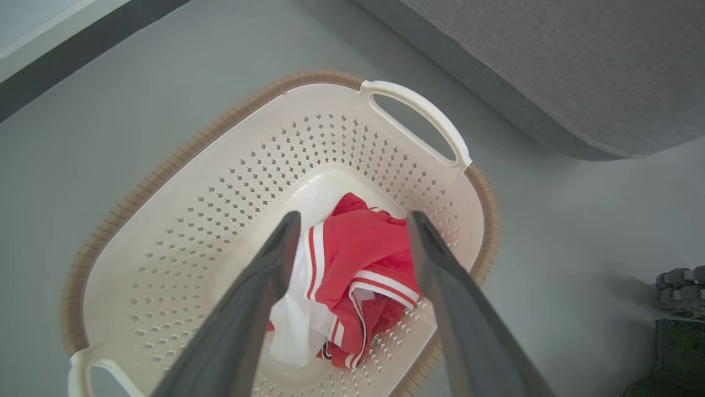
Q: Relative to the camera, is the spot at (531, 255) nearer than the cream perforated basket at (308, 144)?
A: No.
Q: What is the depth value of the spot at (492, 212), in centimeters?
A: It's about 20.8 centimeters away.
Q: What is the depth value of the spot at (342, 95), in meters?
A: I'd estimate 0.254 meters.
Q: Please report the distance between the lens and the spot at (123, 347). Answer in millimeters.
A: The depth is 187 millimeters.
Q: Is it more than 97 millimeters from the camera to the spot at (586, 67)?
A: Yes.
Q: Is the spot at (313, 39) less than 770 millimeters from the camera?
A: Yes.
